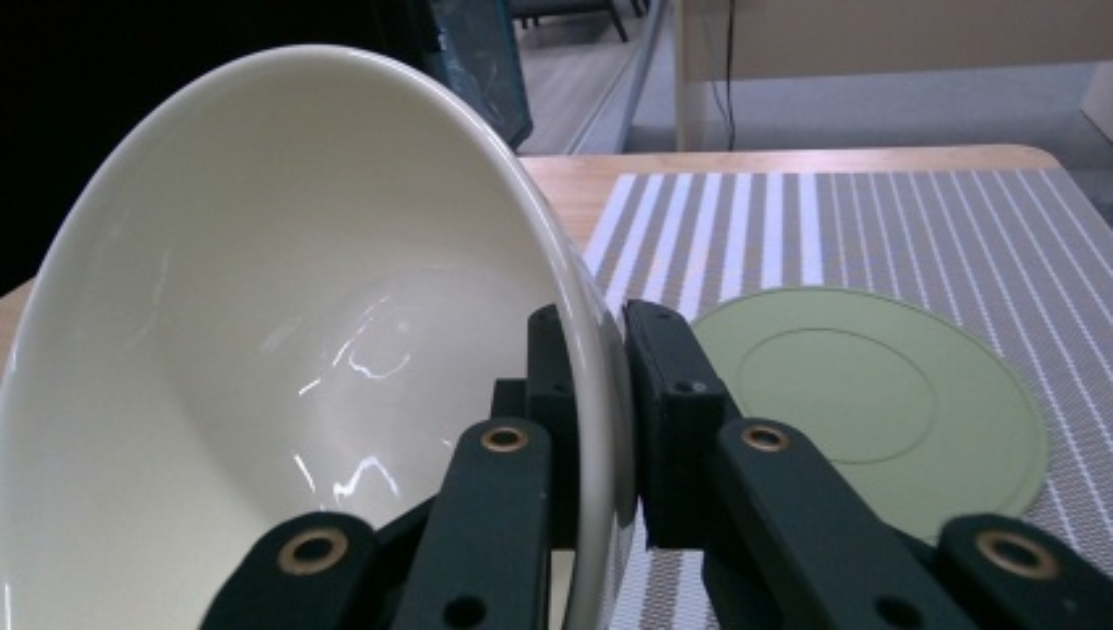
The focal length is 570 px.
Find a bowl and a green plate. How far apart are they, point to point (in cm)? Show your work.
Bowl: at (284, 395), depth ≈ 17.0 cm
Green plate: at (836, 360), depth ≈ 27.9 cm
Offset in the image plane ≈ 21.8 cm
Depth offset = 27.9 - 17.0 = 10.9 cm
Straight-line distance = sqrt(offset in the image plane^2 + depth offset^2) = sqrt(21.8^2 + 10.9^2) = 24.4 cm
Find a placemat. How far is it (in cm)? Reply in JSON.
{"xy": [980, 242], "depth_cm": 33.6}
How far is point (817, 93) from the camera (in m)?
2.12
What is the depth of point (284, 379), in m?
0.17
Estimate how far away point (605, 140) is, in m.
2.05
